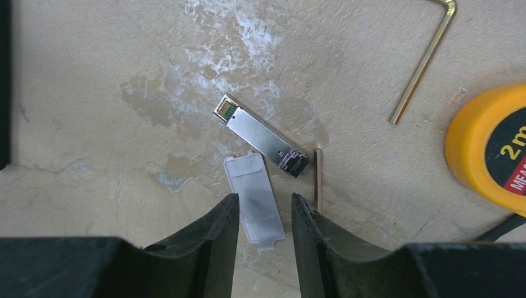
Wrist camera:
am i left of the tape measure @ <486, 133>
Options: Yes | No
Yes
